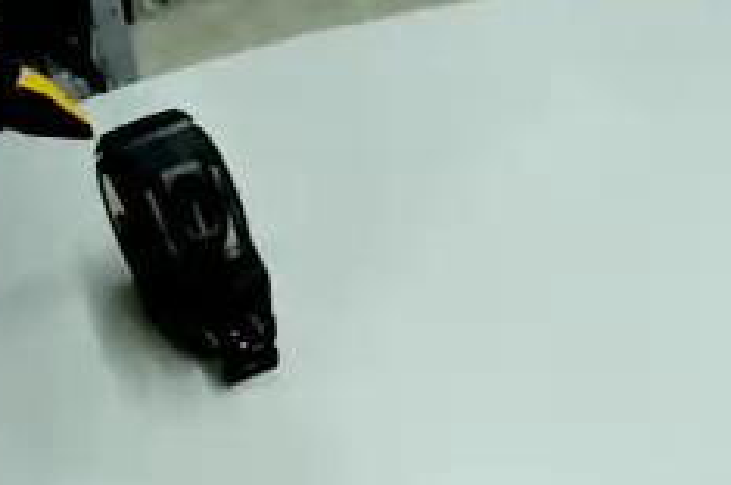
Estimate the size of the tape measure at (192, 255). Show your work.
Physical span ≈ 12.3 cm
Edge pixels: (138, 119), (244, 382)
Apparent span = √((244 − 138)² + (382 − 119)²) = 284 px
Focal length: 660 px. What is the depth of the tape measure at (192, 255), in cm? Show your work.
Depth = focal length × physical span / apparent span = 660 × 12.3 / 284 = 28.6 cm
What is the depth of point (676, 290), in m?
0.263
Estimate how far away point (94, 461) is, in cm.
23.7
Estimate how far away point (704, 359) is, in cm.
22.8
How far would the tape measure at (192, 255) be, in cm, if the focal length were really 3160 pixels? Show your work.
Depth = focal length × physical span / apparent span = 3160 × 12.3 / 284 = 136.9 cm
